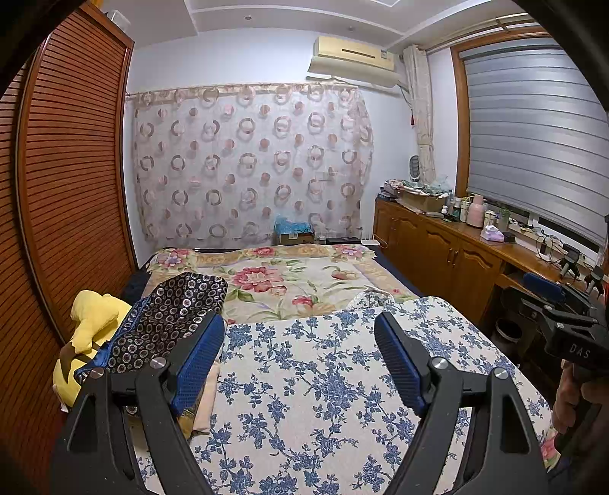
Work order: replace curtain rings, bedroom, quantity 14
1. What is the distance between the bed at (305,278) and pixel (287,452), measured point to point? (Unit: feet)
3.1 feet
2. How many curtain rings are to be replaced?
14 rings
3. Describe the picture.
A wide view of a bedroom shows a bed with floral covers, a slatted wooden wardrobe, a cluttered wooden cabinet under a window, and black gripper jaws in the foreground.
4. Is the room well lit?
Yes, fairly bright and even
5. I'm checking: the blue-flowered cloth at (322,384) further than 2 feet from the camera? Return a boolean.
False
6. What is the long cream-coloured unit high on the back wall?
It is a wall-mounted air conditioner.
